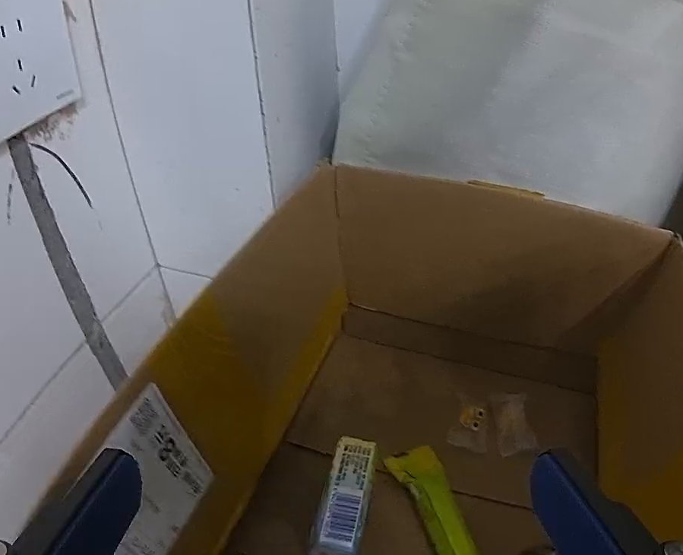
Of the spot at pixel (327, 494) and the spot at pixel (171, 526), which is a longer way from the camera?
spot at pixel (327, 494)

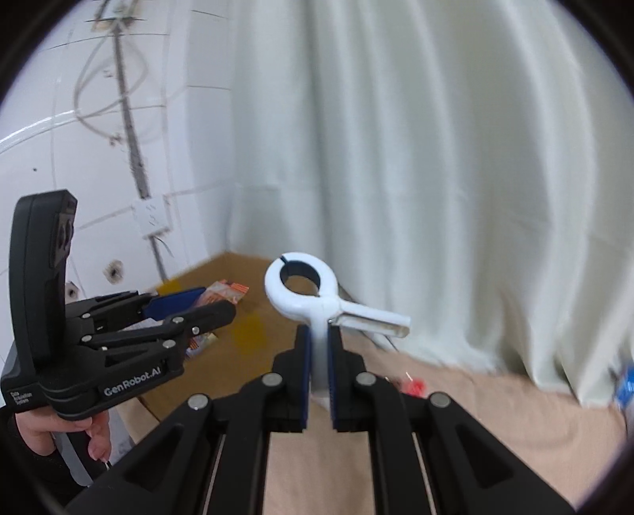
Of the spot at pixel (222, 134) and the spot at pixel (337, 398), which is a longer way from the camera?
spot at pixel (222, 134)

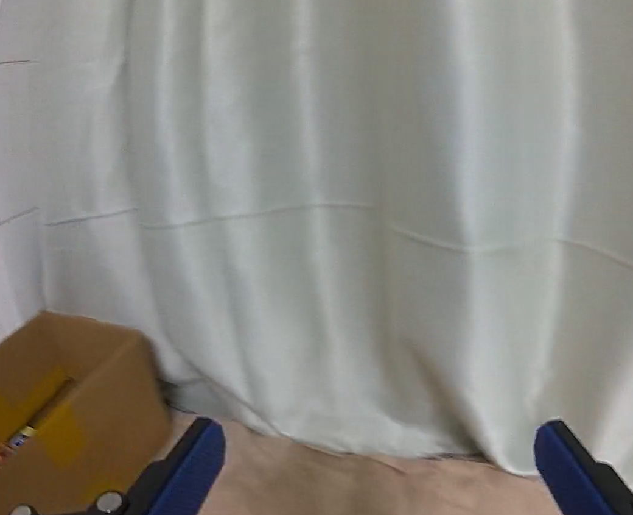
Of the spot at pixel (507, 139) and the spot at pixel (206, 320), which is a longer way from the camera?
spot at pixel (206, 320)

